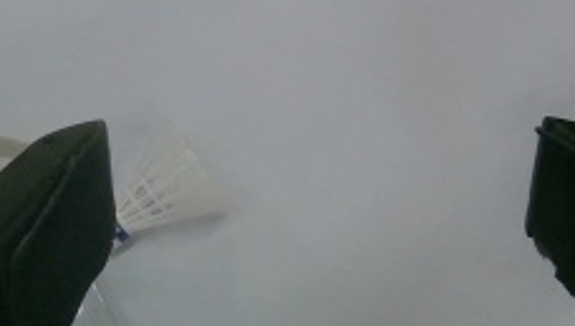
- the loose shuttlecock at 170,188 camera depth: 34.4 cm.
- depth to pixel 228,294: 33.6 cm.
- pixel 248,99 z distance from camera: 37.9 cm.
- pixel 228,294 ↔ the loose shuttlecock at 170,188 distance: 7.4 cm.
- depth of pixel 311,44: 41.0 cm.
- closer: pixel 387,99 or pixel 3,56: Pixel 3,56.
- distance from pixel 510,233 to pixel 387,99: 13.2 cm.
